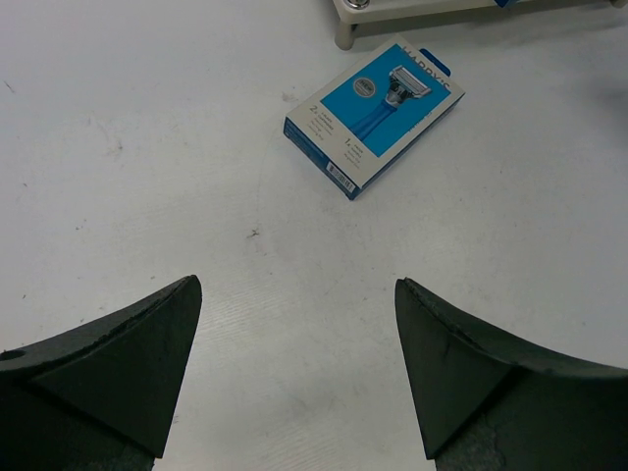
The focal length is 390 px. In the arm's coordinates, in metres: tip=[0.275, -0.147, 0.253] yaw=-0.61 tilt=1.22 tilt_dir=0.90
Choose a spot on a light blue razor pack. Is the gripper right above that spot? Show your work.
Light blue razor pack: at (356, 125)
Spot straight below the gripper: (268, 335)
Offset right in the picture ~ 0.082 m
Offset up in the picture ~ 0.218 m
Picture right, in the arm's axes = (cos(yaw), sin(yaw)) = (cos(-0.61), sin(-0.61)) = (0.820, -0.573)
Picture up, in the arm's axes = (-sin(yaw), cos(yaw)) = (0.573, 0.820)
Move = offset right * picture right + offset up * picture up = 0.082 * (0.820, -0.573) + 0.218 * (0.573, 0.820) = (0.192, 0.132) m
New position = tip + move = (0.275, -0.147) + (0.192, 0.132) = (0.467, -0.015) m
Distance to move = sqrt(0.192**2 + 0.132**2) = 0.233 m
Lined up (within 0.02 m)? 0.233 >= 0.02, so no
